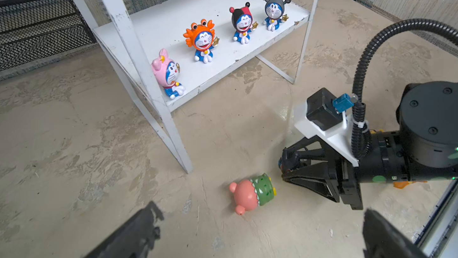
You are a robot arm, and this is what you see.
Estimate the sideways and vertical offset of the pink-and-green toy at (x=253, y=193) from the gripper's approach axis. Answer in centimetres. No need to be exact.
The gripper should go 1 centimetre left and 17 centimetres down.
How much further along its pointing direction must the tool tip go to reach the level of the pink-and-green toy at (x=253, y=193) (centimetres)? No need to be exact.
16 centimetres or so.
